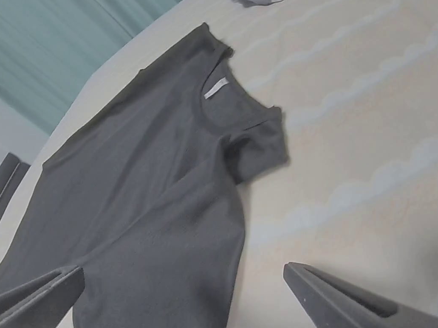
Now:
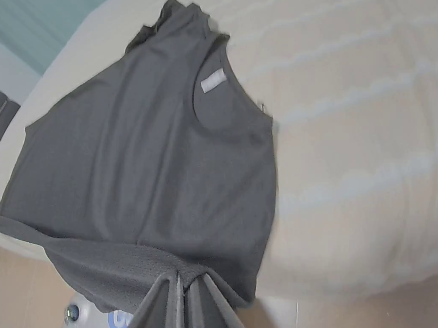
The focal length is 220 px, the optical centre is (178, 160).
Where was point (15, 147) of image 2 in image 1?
[15, 218]
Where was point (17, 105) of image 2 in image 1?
[28, 165]
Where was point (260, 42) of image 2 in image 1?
[271, 87]
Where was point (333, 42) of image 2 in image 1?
[370, 73]
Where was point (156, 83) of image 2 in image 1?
[146, 155]
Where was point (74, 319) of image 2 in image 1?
out of view
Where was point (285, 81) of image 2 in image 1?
[318, 142]
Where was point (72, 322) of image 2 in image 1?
out of view
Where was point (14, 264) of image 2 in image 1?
out of view
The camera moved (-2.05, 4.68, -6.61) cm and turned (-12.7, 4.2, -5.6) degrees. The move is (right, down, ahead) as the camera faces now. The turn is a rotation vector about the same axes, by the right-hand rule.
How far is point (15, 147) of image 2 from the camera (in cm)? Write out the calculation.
Match in image 1: (15, 218)
Lens distortion: too large to triangulate
Estimated depth ≈ 62.1 cm
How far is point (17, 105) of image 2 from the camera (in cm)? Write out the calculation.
Match in image 1: (28, 165)
Lens distortion: too large to triangulate
Estimated depth ≈ 199.6 cm
